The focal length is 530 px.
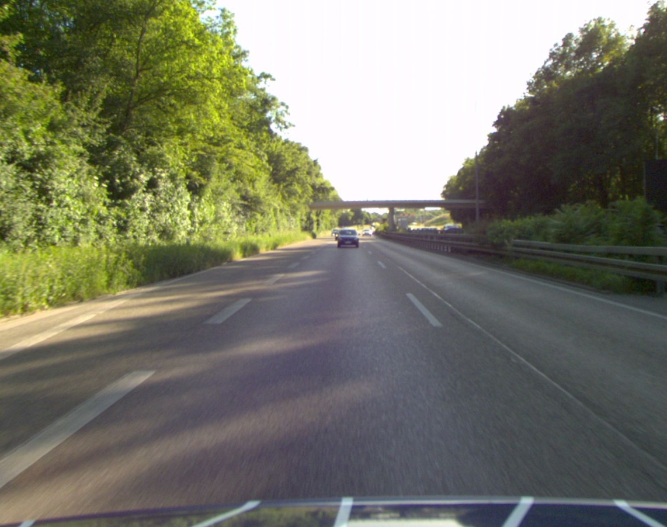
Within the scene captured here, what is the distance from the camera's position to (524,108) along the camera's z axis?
63.9 m

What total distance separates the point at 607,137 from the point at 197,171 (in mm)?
30710

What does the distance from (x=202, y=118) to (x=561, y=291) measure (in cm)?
2127

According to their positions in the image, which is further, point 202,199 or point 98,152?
point 202,199

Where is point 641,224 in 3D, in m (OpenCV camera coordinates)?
(6.75, -0.87, 11.41)

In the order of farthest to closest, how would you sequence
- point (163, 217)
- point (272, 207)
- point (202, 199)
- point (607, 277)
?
1. point (272, 207)
2. point (202, 199)
3. point (163, 217)
4. point (607, 277)

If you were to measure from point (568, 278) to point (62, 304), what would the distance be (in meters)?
11.9

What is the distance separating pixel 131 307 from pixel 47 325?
6.96 ft

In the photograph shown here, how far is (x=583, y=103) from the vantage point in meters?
42.5

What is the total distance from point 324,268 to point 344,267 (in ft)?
2.71

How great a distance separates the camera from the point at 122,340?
8440 mm

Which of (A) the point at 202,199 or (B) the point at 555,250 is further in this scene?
(A) the point at 202,199

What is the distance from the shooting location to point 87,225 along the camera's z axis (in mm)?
18681

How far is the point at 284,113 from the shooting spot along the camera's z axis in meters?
44.8

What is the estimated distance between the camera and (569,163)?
43.7m

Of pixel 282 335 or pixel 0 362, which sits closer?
pixel 0 362

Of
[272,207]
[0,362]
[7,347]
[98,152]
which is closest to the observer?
[0,362]

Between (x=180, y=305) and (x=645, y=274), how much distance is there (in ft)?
31.9

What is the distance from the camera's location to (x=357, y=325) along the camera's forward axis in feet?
30.0

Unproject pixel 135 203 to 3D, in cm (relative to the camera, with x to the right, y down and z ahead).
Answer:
(-832, -259, 2261)

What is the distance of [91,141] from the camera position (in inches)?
743

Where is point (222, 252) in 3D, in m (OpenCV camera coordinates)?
(-5.01, -0.56, 24.41)

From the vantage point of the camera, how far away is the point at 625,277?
10.9m
